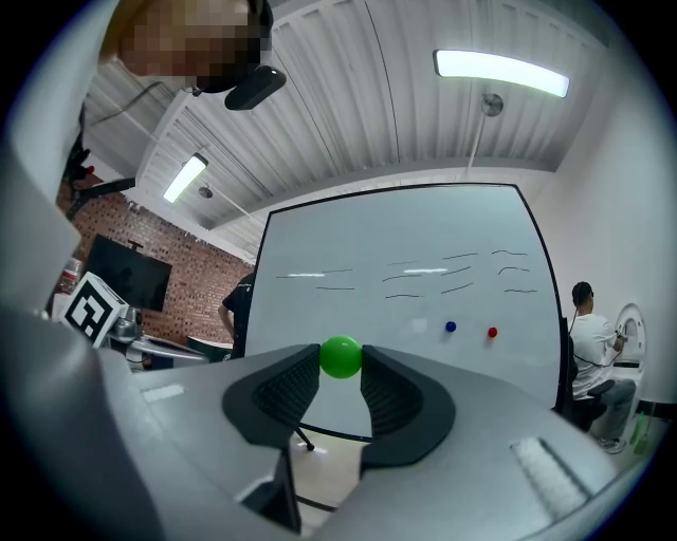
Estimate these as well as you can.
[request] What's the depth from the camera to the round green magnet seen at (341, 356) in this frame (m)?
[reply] About 0.095 metres
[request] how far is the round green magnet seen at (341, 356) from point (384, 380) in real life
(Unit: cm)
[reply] About 3.2 centimetres
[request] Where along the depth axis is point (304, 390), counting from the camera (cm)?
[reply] About 8.1 centimetres
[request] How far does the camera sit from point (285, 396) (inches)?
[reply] About 2.5 inches
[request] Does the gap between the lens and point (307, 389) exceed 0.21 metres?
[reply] No
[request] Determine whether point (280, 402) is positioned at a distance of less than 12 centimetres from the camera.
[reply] Yes
